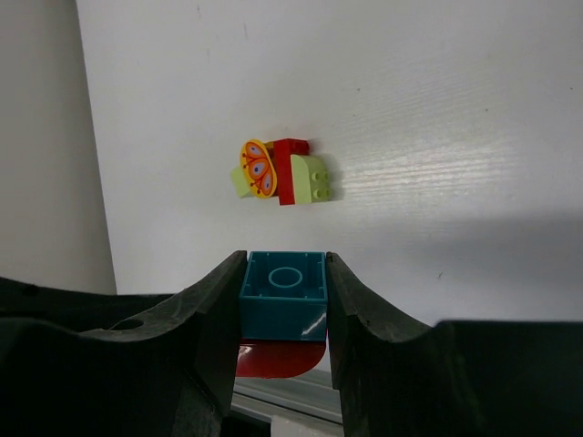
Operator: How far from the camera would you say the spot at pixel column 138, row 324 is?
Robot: Approx. 7.5 cm
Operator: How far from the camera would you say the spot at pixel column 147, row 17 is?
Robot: Approx. 49.9 cm
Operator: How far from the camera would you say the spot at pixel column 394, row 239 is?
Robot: Approx. 32.0 cm
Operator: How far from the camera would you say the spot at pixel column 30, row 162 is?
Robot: Approx. 58.7 cm
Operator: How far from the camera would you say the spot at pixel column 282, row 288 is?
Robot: Approx. 13.0 cm
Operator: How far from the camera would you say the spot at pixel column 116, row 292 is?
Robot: Approx. 67.0 cm
